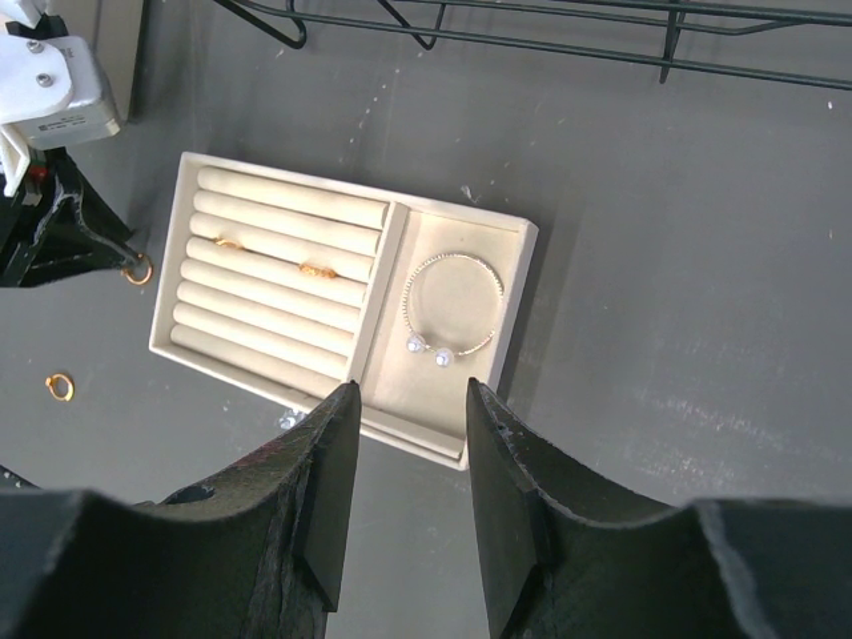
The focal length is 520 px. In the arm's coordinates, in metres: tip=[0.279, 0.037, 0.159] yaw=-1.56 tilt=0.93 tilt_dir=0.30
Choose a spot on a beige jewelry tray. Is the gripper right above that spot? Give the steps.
Beige jewelry tray: pixel (413, 398)
Going straight down, the gripper lands at: (508, 362)
Gap right in the picture ≈ -0.056 m
Gap up in the picture ≈ -0.023 m
Picture right, in the arm's axes = (cos(yaw), sin(yaw)) = (cos(-1.56), sin(-1.56)) = (0.011, -1.000)
Picture up, in the arm's axes = (-sin(yaw), cos(yaw)) = (1.000, 0.011)
Move = gap right × picture right + gap up × picture up = -0.056 × (0.011, -1.000) + (-0.023) × (1.000, 0.011) = (-0.024, 0.056) m
Target = tip + move = (0.279, 0.037) + (-0.024, 0.056) = (0.255, 0.093) m
Length of the move = √((-0.024)² + 0.056²) = 0.061 m
Lined up (within 0.02 m)? 0.061 ≥ 0.02, so no
